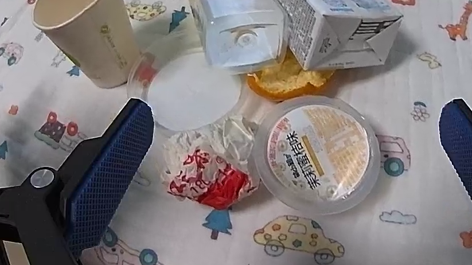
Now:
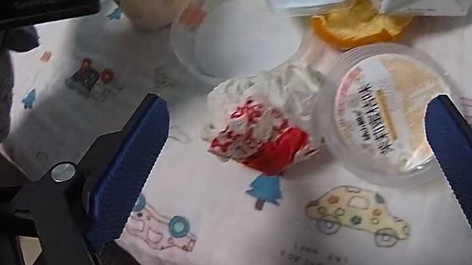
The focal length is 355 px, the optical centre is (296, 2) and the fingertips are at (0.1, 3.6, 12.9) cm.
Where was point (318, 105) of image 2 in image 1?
[253, 151]
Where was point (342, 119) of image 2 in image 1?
[274, 161]
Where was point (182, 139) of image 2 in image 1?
[144, 183]
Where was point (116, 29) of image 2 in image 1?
[76, 86]
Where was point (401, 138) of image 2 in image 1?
[326, 174]
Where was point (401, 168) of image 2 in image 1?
[329, 198]
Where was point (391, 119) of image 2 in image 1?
[316, 159]
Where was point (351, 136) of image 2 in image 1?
[283, 175]
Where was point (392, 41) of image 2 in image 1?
[315, 93]
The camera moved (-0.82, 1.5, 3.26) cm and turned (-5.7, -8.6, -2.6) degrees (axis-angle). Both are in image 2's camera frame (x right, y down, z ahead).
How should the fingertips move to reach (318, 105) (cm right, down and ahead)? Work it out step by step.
Same point in image 1: (253, 151)
Lens distortion: too large to triangulate
Estimated depth ≈ 14.3 cm
Right of the camera ≈ 0.9 cm
Down from the camera ≈ 4.3 cm
From the fingertips = (right, down, depth) - fingertips = (0.9, 4.3, 14.3) - (0.1, 3.6, 12.9) = (0.8, 0.7, 1.4) cm
Between the fingers? maybe
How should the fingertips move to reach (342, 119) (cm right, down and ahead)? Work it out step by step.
Same point in image 1: (274, 161)
Lens distortion: too large to triangulate
Estimated depth ≈ 14.2 cm
Right of the camera ≈ 1.9 cm
Down from the camera ≈ 4.9 cm
From the fingertips = (right, down, depth) - fingertips = (1.9, 4.9, 14.2) - (0.1, 3.6, 12.9) = (1.8, 1.3, 1.3) cm
Between the fingers? maybe
